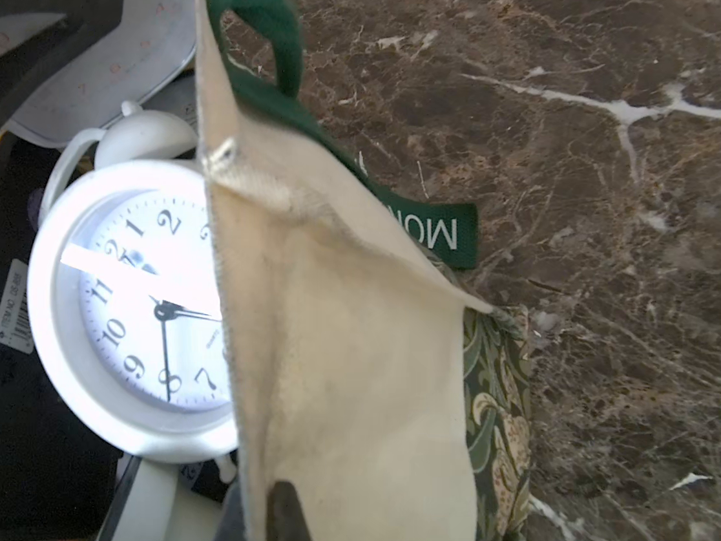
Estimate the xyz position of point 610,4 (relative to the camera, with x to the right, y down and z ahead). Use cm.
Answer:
(16.0, -16.6, 33.0)

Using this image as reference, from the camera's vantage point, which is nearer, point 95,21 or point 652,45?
point 95,21

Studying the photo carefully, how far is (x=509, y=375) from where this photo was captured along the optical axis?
0.765 ft

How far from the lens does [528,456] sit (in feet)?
0.82

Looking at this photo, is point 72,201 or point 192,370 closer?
point 72,201

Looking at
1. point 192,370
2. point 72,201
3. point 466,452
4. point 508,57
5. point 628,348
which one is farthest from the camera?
point 508,57

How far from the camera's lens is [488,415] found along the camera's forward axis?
206mm

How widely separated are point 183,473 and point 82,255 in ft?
0.23

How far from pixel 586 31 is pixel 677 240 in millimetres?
140

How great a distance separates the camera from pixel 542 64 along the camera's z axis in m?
0.33

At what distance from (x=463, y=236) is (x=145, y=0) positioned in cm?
22.1

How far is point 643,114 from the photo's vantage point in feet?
1.01

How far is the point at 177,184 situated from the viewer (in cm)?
11.0

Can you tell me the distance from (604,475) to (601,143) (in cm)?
17.9

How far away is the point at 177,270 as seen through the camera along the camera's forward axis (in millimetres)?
121

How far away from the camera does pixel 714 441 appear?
0.862 ft

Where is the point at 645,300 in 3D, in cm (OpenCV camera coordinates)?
(15.1, 1.5, 28.2)

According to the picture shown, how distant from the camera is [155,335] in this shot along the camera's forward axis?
0.12m

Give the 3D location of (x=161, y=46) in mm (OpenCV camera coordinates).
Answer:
(-69, -73, 138)

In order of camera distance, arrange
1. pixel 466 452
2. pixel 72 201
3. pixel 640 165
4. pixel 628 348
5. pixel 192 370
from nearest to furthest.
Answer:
1. pixel 72 201
2. pixel 192 370
3. pixel 466 452
4. pixel 628 348
5. pixel 640 165

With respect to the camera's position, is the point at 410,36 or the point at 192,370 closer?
the point at 192,370

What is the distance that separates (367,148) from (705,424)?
234 millimetres

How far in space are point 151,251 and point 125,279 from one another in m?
0.01
